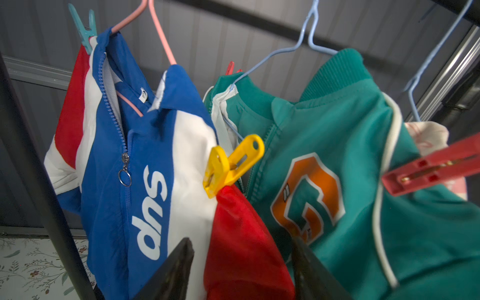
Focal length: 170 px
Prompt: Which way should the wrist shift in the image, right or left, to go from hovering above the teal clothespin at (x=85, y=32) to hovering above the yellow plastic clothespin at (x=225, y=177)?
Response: right

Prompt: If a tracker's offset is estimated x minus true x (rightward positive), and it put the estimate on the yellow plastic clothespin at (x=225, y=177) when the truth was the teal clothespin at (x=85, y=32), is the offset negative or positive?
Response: positive

